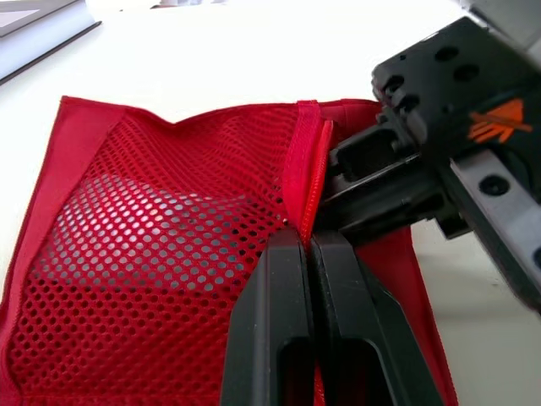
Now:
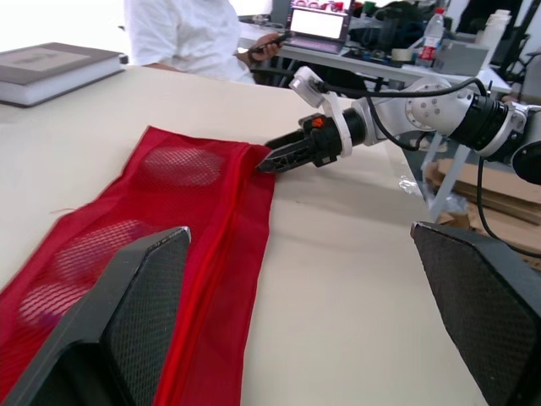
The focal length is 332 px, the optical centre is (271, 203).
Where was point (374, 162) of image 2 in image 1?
out of view
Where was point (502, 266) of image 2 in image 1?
on the gripper
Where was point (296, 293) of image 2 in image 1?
out of view
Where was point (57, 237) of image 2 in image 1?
out of view
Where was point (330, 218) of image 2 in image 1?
out of view
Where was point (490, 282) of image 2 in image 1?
on the gripper
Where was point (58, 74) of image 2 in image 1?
out of view
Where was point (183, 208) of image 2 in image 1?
out of view
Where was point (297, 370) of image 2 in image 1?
out of view
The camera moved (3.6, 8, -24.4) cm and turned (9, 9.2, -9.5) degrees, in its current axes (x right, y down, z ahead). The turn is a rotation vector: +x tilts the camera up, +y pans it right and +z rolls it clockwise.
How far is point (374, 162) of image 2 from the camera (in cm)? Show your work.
In image 1: out of view, so can't triangulate
Depth by eye ≈ 47.4 cm
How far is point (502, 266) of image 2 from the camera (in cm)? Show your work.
In image 1: it moves with the camera, so can't triangulate
Depth by eye ≈ 6.8 cm
